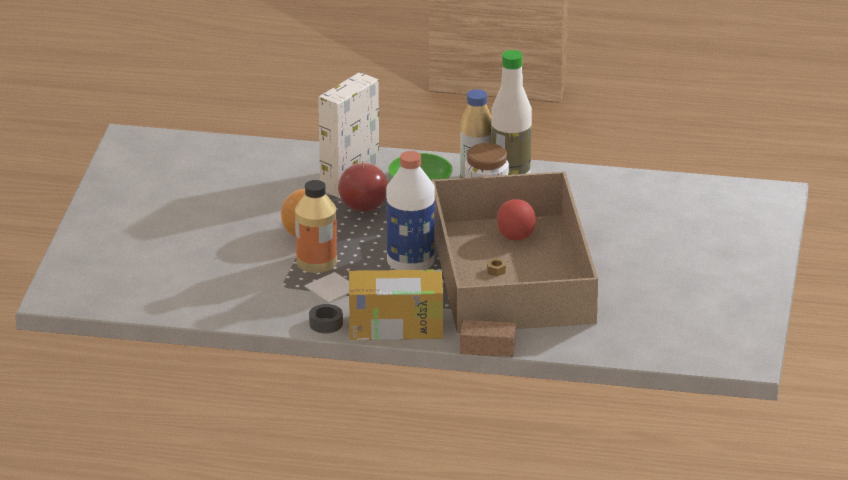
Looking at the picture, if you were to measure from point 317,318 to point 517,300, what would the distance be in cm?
28.3

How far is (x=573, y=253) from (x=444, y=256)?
204mm

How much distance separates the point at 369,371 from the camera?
6558mm

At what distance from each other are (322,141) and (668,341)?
2.128 ft

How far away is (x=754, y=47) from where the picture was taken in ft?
25.010

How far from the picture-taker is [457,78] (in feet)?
24.361

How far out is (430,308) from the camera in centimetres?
495.9

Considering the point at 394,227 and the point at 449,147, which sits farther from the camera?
the point at 449,147

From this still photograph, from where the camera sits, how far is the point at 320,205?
16.694ft

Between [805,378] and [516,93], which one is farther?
[805,378]

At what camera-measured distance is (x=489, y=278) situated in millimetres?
5115

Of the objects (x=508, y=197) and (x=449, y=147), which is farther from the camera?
(x=449, y=147)

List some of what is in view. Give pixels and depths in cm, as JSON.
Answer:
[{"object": "box", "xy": [348, 128], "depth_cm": 527.1}]

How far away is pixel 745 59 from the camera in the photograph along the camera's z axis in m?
7.577

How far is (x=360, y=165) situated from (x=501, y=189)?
214 millimetres

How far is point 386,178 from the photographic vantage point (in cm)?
526.6

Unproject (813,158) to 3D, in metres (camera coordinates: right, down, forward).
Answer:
(0.794, -0.166, 7.221)

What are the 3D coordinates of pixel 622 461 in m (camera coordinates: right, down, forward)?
(0.354, 0.395, 6.312)
